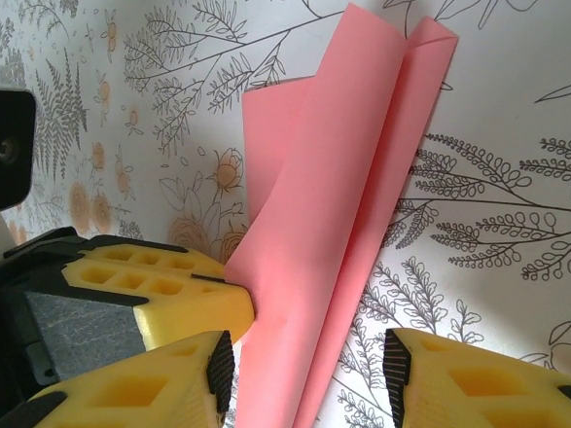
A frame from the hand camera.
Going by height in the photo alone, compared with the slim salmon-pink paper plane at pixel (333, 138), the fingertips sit lower.
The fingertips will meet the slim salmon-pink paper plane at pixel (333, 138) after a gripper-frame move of 7 millimeters to the right, 42 millimeters up and 37 millimeters forward.
